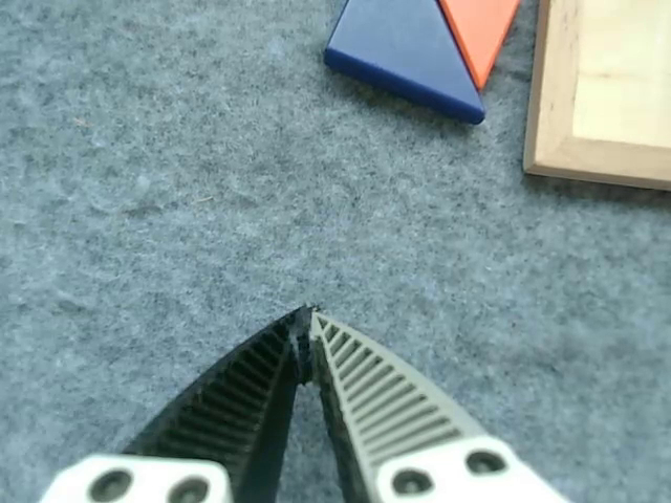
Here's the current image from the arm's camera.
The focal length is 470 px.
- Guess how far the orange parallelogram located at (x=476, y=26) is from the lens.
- Relative to the camera, the orange parallelogram located at (x=476, y=26) sits at a depth of 5.2 inches.
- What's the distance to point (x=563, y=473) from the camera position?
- The camera is separated from point (x=563, y=473) by 4.9 inches.
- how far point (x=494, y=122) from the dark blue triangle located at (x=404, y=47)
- The real-world distance between point (x=494, y=122) and the dark blue triangle located at (x=404, y=47) is approximately 1.3 inches.
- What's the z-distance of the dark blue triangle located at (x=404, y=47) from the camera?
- The z-distance from the camera to the dark blue triangle located at (x=404, y=47) is 5.2 inches.
